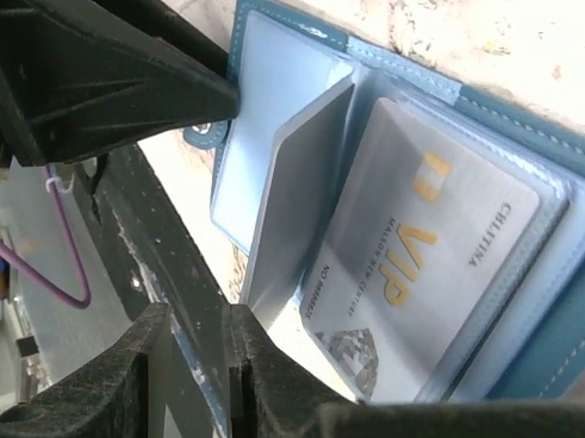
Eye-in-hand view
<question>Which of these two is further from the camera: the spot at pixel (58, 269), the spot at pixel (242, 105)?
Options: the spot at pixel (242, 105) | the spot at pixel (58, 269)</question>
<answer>the spot at pixel (58, 269)</answer>
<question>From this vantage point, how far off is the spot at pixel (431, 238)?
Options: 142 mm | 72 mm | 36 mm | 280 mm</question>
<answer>142 mm</answer>
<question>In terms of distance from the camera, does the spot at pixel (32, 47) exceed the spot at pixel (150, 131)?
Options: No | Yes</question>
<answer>No</answer>
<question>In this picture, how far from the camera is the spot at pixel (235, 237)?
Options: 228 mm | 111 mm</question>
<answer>228 mm</answer>
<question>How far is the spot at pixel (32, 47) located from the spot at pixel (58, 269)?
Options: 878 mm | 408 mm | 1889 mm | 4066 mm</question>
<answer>408 mm</answer>
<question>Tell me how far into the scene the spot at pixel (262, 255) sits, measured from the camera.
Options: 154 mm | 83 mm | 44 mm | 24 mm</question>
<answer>154 mm</answer>
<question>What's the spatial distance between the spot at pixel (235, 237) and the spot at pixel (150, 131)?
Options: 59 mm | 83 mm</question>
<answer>59 mm</answer>
